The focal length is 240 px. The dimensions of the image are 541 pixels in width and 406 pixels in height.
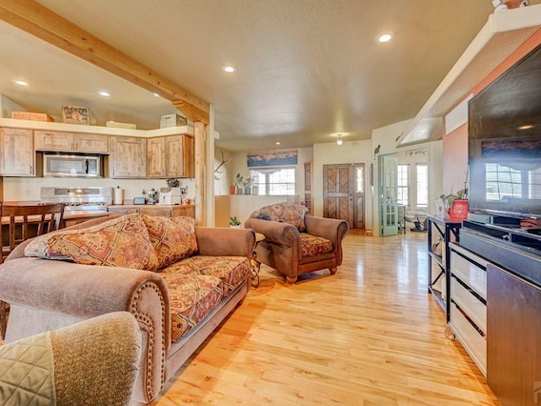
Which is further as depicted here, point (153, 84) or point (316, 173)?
point (316, 173)

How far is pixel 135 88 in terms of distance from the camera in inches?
129

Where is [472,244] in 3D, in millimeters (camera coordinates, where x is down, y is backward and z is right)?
(244, -1450, 1190)

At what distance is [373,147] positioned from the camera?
5776mm

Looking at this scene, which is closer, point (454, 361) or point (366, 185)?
point (454, 361)

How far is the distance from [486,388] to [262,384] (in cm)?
123

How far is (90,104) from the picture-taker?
3.89 meters

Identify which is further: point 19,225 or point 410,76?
point 410,76

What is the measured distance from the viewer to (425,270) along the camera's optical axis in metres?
3.34

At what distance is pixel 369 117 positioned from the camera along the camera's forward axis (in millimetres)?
4602

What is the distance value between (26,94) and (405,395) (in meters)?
5.45

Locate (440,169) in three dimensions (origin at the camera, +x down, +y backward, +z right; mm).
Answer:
(-757, -5494, 3795)

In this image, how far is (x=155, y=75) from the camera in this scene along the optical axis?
2.77m

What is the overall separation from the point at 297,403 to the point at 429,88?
3.85m

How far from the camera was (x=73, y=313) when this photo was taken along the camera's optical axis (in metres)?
1.06

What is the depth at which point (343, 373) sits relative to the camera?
1471mm

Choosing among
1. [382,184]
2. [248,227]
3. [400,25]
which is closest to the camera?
[400,25]

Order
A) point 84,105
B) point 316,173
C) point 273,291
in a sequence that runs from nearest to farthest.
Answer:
point 273,291
point 84,105
point 316,173

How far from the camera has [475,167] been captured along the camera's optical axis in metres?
1.71

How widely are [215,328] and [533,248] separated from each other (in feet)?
6.25

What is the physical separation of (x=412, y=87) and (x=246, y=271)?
321cm

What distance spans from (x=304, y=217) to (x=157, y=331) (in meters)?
2.68

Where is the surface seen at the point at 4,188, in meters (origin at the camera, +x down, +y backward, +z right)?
(-0.24, -3.83, -4.28)
